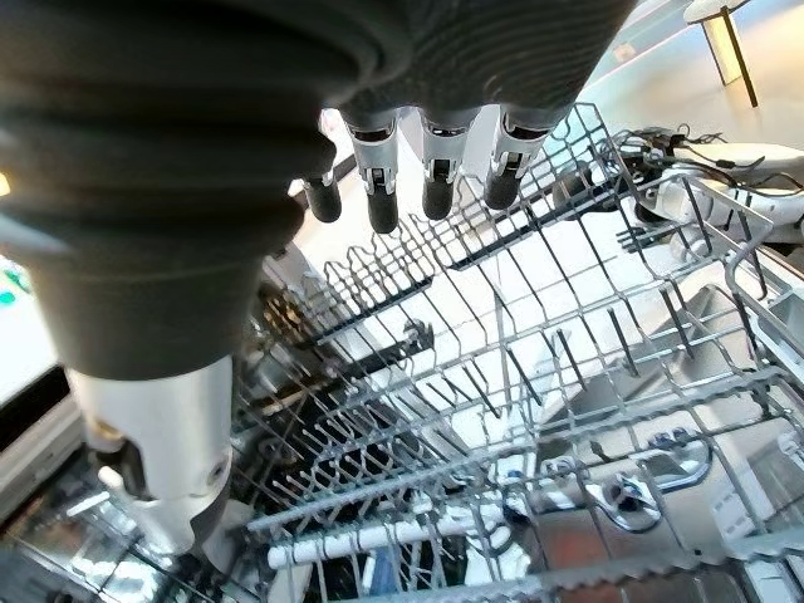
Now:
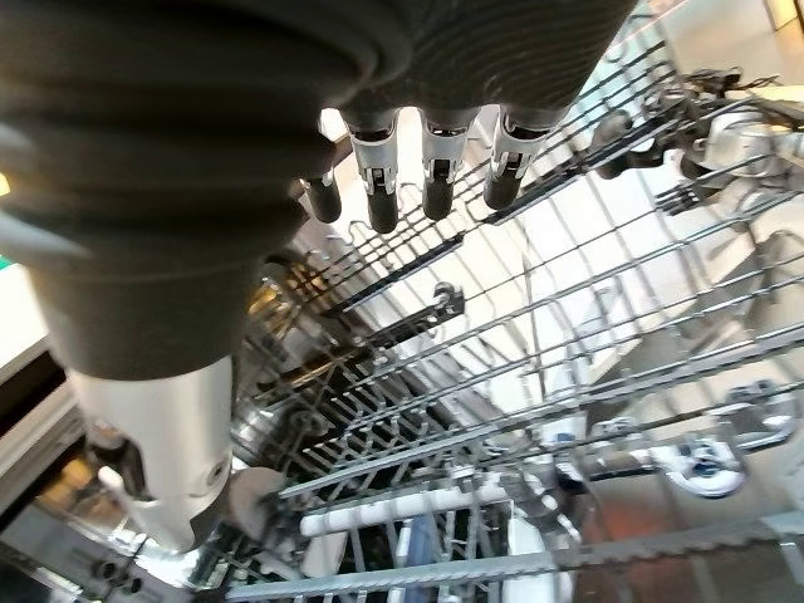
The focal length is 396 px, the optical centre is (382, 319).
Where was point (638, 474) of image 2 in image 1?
[576, 510]
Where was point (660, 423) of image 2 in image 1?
[594, 464]
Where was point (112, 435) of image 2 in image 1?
on the gripper
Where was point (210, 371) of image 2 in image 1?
on the gripper
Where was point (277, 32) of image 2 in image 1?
on the gripper
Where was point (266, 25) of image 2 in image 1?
on the gripper
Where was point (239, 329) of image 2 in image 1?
on the gripper
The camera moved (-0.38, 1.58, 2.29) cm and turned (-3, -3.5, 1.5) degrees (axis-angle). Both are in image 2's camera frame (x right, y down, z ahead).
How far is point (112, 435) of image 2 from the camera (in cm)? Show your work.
In image 1: it moves with the camera, so can't triangulate
Depth by eye ≈ 7.2 cm
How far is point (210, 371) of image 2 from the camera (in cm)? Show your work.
In image 1: it moves with the camera, so can't triangulate
Depth by eye ≈ 6.9 cm
